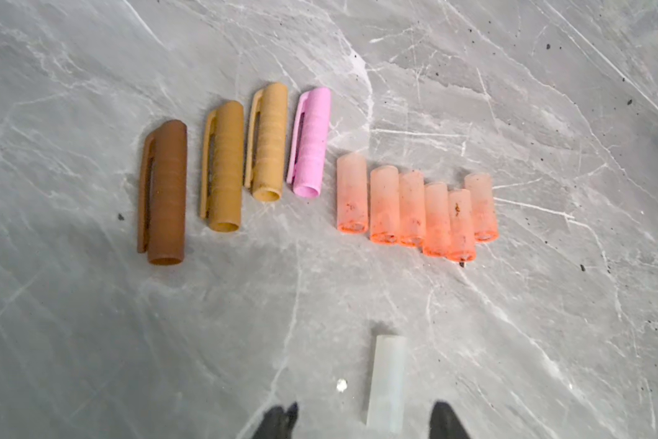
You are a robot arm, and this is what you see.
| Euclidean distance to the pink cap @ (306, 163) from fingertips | 12.7 cm. |
